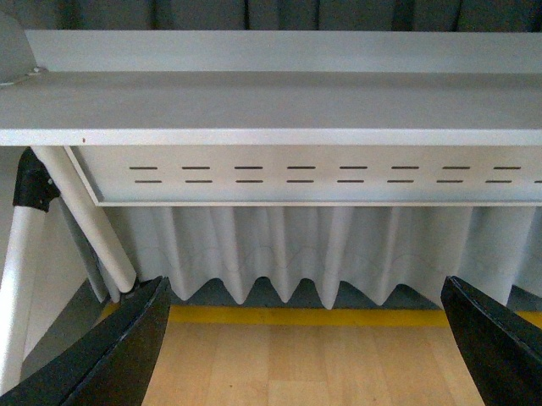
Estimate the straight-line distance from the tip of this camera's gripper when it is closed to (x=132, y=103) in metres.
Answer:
0.411

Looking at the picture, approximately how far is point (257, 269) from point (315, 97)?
44.6 centimetres

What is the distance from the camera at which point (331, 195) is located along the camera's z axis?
59.1 centimetres

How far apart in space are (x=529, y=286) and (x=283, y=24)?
73.8 cm

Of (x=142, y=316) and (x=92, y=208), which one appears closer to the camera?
(x=142, y=316)

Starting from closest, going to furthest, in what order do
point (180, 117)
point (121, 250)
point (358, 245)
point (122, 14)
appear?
point (180, 117) → point (122, 14) → point (121, 250) → point (358, 245)

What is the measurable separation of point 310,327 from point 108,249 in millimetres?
476

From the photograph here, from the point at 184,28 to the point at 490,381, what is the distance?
0.598m

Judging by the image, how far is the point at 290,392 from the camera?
665 millimetres

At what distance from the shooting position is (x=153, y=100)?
0.440 meters

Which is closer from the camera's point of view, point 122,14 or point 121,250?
point 122,14

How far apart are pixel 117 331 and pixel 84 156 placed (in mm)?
527

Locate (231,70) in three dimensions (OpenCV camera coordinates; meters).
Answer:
(-0.061, -0.216, 0.529)

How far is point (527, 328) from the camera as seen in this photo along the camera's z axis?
75 millimetres

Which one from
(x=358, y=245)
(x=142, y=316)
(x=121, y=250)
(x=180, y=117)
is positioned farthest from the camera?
(x=358, y=245)

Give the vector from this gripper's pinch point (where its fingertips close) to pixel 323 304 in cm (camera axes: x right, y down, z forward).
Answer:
(12.2, 22.0, 73.9)

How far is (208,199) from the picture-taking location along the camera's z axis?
60.1 cm

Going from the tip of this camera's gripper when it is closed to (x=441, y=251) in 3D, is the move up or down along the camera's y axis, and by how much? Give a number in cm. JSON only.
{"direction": "down", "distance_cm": 6.9}

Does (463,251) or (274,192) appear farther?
(463,251)

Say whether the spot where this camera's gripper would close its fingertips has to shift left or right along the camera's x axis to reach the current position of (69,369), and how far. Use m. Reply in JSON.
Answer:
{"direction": "left", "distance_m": 0.048}

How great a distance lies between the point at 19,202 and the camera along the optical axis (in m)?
0.506

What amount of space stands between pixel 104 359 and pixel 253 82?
18.92 inches

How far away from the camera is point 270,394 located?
66.1cm

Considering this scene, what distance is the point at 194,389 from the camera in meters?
0.669

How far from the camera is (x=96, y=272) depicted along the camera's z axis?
0.758 metres

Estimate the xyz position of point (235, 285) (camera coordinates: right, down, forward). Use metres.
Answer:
(-0.080, 0.178, 0.773)

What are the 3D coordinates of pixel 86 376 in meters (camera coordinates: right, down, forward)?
(-0.035, 0.032, 0.063)
